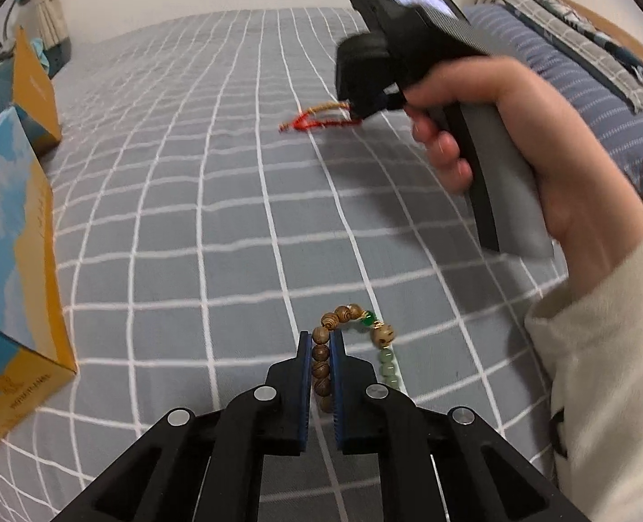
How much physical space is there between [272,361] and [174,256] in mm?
91

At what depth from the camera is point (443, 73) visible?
10.0 cm

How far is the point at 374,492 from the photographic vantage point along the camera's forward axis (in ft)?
0.310

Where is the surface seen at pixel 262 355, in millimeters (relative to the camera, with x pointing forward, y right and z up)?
(134, -30, -48)

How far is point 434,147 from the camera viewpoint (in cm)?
13.4

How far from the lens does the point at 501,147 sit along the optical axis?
9.9 cm

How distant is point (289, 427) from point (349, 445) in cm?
1.7

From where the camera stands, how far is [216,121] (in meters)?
0.256

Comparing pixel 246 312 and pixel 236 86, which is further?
pixel 236 86

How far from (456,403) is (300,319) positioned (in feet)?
0.327

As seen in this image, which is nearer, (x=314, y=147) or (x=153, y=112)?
(x=314, y=147)

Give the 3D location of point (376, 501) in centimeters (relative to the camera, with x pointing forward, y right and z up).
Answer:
(9.2, 2.6, -11.3)

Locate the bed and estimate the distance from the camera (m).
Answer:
[230, 181], 0.198 m

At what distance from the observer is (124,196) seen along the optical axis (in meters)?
0.180

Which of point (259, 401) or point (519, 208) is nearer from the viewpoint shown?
point (259, 401)

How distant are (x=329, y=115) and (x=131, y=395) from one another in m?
0.305

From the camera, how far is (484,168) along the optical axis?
10.9 cm

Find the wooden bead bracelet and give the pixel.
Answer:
(321, 365)

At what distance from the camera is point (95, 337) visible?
0.390 ft
